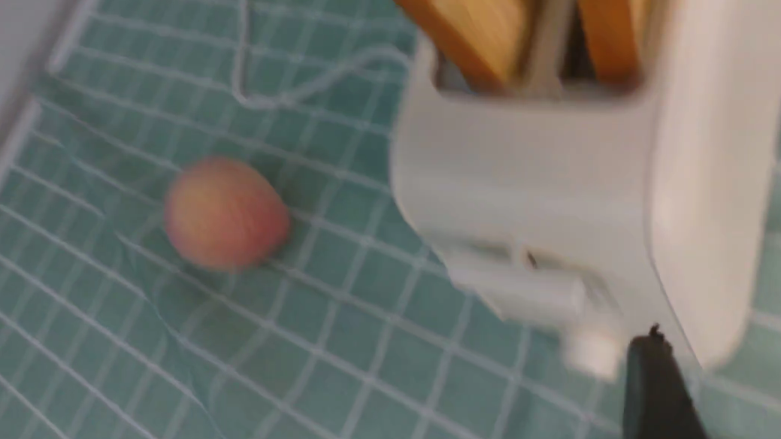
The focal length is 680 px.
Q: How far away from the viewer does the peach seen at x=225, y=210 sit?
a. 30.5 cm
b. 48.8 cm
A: b.
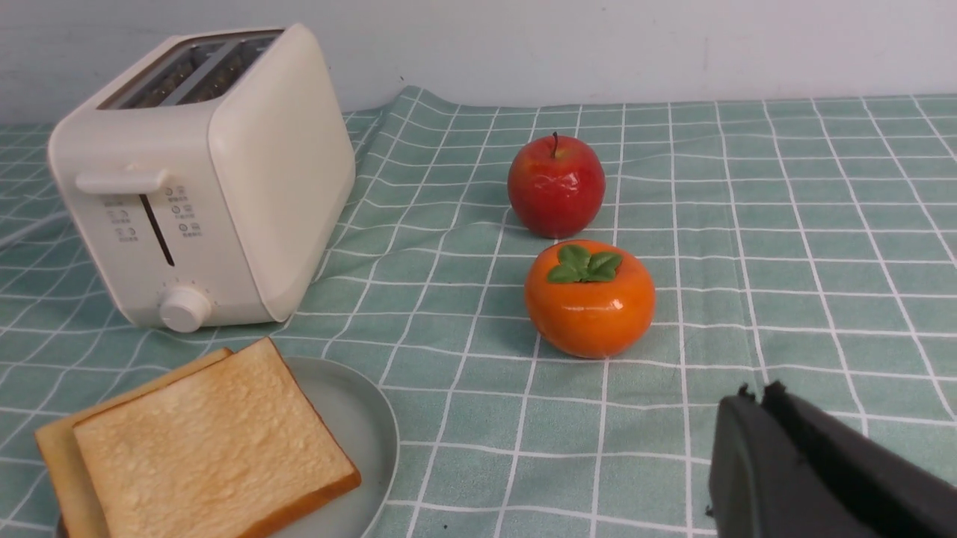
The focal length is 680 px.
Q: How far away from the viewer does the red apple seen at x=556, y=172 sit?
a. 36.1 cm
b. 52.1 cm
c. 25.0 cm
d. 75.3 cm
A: b.
